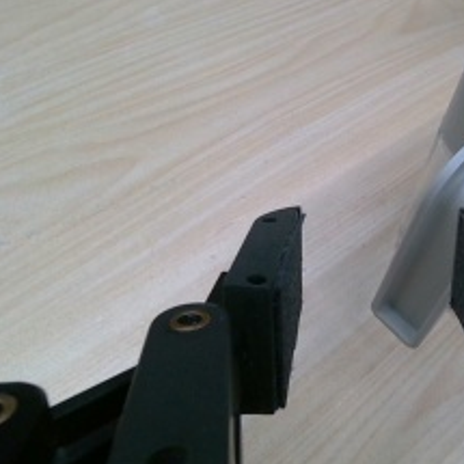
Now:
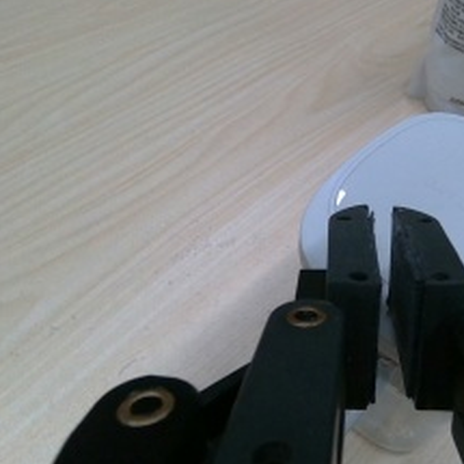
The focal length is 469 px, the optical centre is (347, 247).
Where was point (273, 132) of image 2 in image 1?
[363, 46]
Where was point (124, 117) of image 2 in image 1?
[218, 18]
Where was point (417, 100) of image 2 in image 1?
out of view
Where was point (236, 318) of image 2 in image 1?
[331, 199]
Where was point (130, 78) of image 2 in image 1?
out of view
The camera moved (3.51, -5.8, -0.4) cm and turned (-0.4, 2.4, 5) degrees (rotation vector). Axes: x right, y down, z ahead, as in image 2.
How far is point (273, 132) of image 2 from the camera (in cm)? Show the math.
Same point in image 1: (363, 46)
Lens distortion: small
Without the rotation = (363, 46) rotated by (0.4, -2.4, -5) degrees = (326, 42)
Shift in y = 42 − 132 = -90 px
Pixels from centre = 42 − 247 = -205 px
Depth = (focal length × move down − pixels from centre × move ahead) / shift = (469 × (-5.8) − (-205) × (-0.4)) / (-90) = (-2720.2 − 82) / (-90) = -2802.2 / (-90) = 31.1 cm
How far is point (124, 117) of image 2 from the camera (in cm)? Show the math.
Same point in image 1: (218, 18)
Lens distortion: small
Without the rotation = (218, 18) rotated by (0.4, -2.4, -5) degrees = (176, 24)
Shift in y = 24 − 117 = -93 px
Pixels from centre = 24 − 247 = -223 px
Depth = (focal length × move down − pixels from centre × move ahead) / shift = (469 × (-5.8) − (-223) × (-0.4)) / (-93) = (-2720.2 − 89.2) / (-93) = -2809.4 / (-93) = 30.2 cm
